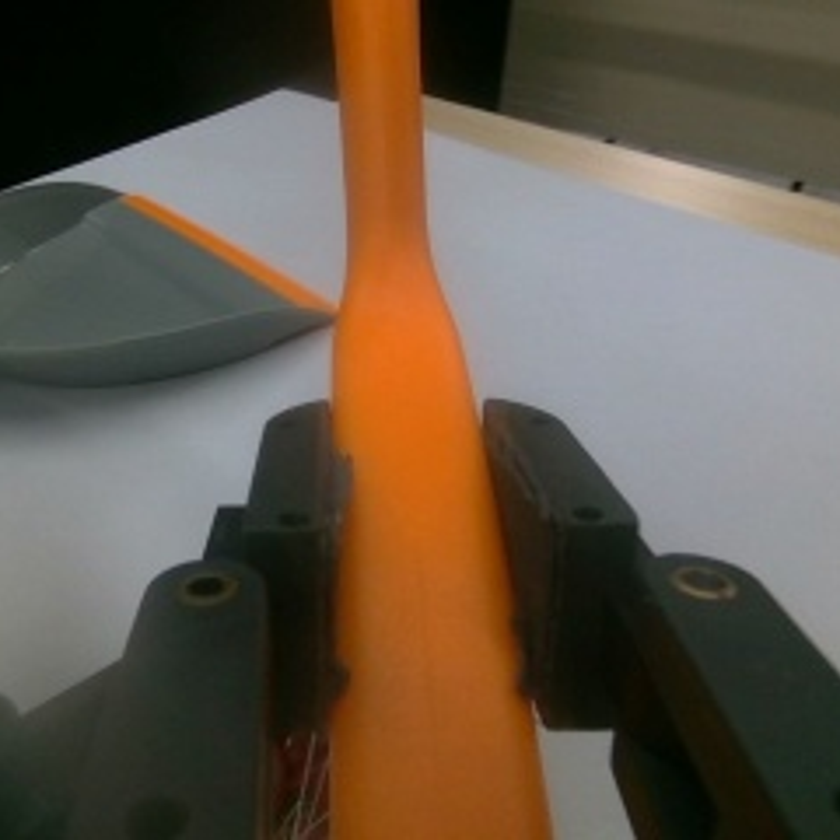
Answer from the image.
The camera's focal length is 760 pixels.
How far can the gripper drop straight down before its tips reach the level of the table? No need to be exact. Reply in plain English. The drop is 0.10 m.
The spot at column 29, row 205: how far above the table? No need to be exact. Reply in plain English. It's 0.02 m up.
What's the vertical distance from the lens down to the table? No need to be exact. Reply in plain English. It's 0.18 m up.
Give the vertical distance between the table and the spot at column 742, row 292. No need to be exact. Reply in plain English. It's 0.00 m up.
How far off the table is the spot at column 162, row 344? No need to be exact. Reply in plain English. It's 0.02 m up.
